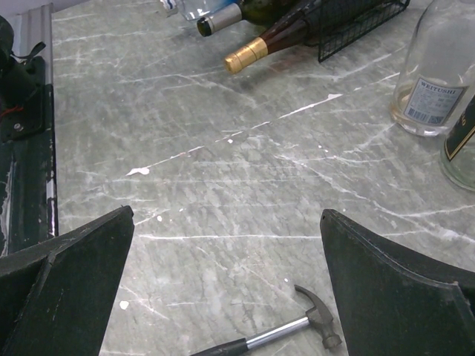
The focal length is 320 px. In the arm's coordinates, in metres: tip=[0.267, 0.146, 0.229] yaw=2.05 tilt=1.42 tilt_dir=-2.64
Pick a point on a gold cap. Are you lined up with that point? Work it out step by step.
Gold cap: at (254, 51)
Spot straight below the gripper: (262, 304)
Offset right in the picture ≈ 0.004 m
Offset up in the picture ≈ 0.336 m
Picture right, in the arm's axes = (cos(yaw), sin(yaw)) = (cos(2.05), sin(2.05)) = (-0.461, 0.887)
Picture up, in the arm's axes = (-sin(yaw), cos(yaw)) = (-0.887, -0.461)
Move = offset right · picture right + offset up · picture up = 0.004 · (-0.461, 0.887) + 0.336 · (-0.887, -0.461) = (-0.300, -0.151) m
New position = tip + move = (0.267, 0.146) + (-0.300, -0.151) = (-0.033, -0.005) m
Distance to move = √((-0.300)² + (-0.151)²) = 0.336 m
Lined up (within 0.02 m)? 0.336 ≥ 0.02, so no
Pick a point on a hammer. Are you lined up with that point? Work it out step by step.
Hammer: at (318, 318)
Spot straight below the gripper: (262, 304)
Offset right in the picture ≈ 0.054 m
Offset up in the picture ≈ -0.017 m
Picture right, in the arm's axes = (cos(yaw), sin(yaw)) = (cos(2.05), sin(2.05)) = (-0.461, 0.887)
Picture up, in the arm's axes = (-sin(yaw), cos(yaw)) = (-0.887, -0.461)
Move = offset right · picture right + offset up · picture up = 0.054 · (-0.461, 0.887) + (-0.017) · (-0.887, -0.461) = (-0.010, 0.056) m
New position = tip + move = (0.267, 0.146) + (-0.010, 0.056) = (0.257, 0.202) m
Distance to move = √((-0.010)² + 0.056²) = 0.057 m
Lined up (within 0.02 m)? 0.057 ≥ 0.02, so no
